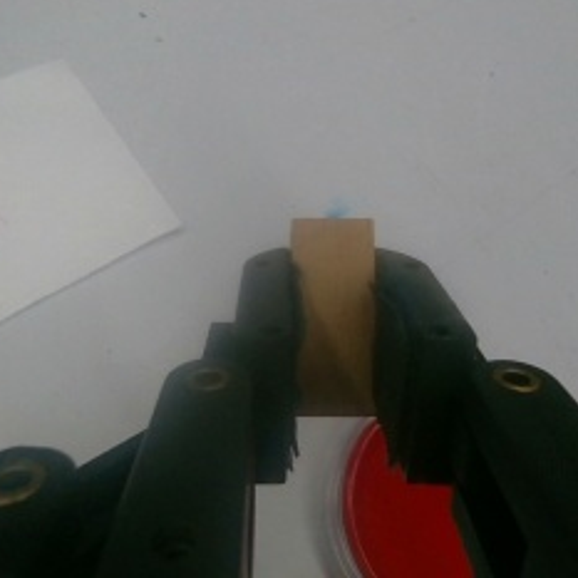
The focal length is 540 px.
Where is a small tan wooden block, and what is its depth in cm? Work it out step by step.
Location: (333, 241)
Opposite edges: (332, 219), (332, 415)
Size in pixels = 415 - 219 = 196 px
Physical size ~ 3.9 cm
Depth = focal length * physical size / size in pixels = 540 * 3.9 / 196 = 10.7 cm
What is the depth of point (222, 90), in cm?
25.3
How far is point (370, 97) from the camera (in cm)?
26.4
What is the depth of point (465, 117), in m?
0.267
